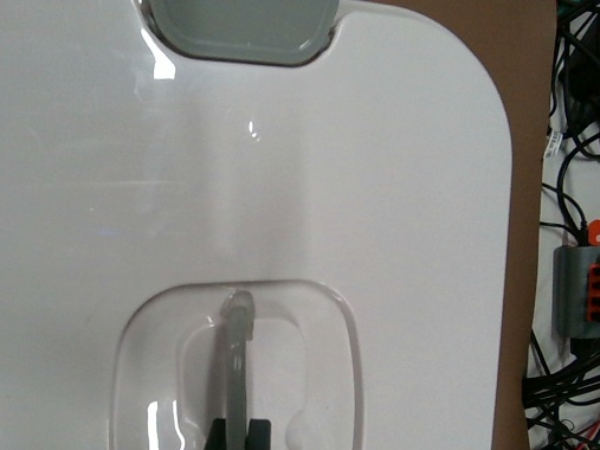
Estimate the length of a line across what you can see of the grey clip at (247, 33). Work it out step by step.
True size ≈ 6.1 cm
Edge pixels: (154, 33), (331, 33)
Size in the image = 331 - 154 = 177 px
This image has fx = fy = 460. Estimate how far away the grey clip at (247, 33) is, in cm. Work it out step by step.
Depth = focal length * true size / size in the image = 460 * 6.1 / 177 = 15.9 cm
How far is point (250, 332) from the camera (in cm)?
16.8
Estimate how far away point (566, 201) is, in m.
0.47
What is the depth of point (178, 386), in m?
0.17
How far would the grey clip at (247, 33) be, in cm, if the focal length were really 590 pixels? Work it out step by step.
Depth = focal length * true size / size in the image = 590 * 6.1 / 177 = 20.3 cm
